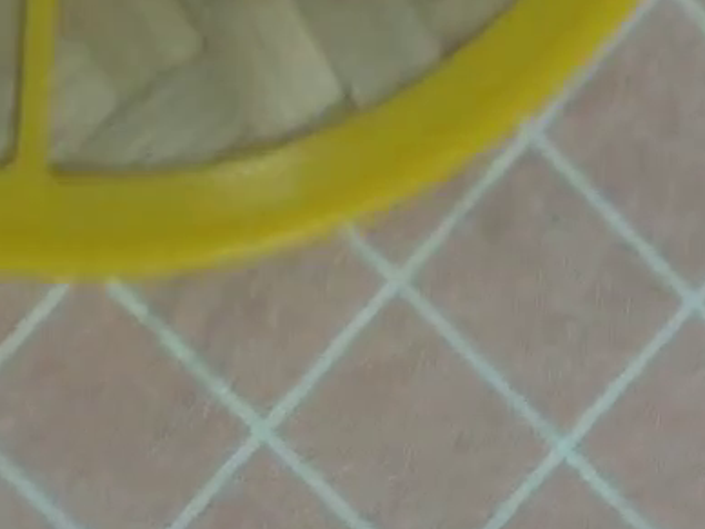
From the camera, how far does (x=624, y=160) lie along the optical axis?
351 millimetres

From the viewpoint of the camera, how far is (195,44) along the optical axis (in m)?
0.270

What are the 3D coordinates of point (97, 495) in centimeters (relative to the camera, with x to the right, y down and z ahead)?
(-5.2, 4.7, 33.2)

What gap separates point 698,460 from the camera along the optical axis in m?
0.351

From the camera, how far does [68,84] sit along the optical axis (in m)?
0.269

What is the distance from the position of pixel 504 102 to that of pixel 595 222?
76mm

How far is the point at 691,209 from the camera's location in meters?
0.353

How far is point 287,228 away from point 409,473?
8.6 centimetres

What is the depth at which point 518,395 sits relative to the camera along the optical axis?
34.6 centimetres

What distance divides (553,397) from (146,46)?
0.411ft

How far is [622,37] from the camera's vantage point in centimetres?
35.2

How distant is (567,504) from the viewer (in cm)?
34.6

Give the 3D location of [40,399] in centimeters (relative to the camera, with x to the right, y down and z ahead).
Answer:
(-6.3, 2.7, 33.1)

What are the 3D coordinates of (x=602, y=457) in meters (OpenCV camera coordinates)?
(0.053, 0.041, 0.348)

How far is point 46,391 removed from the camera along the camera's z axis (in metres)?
0.331
